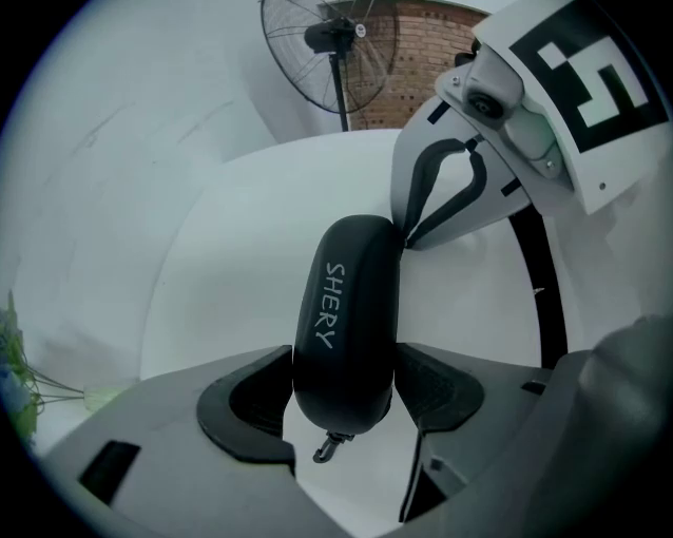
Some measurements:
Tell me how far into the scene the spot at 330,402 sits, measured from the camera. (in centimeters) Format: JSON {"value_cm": 8.4}
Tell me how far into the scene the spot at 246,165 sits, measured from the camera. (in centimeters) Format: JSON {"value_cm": 31.2}
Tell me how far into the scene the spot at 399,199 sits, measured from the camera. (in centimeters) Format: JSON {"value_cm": 11.0}
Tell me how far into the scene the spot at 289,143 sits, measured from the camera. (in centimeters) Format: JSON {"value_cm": 30.9}
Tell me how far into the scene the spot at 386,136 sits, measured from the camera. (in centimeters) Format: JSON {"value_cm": 24.6}
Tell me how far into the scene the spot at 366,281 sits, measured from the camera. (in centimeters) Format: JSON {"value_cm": 10.4}
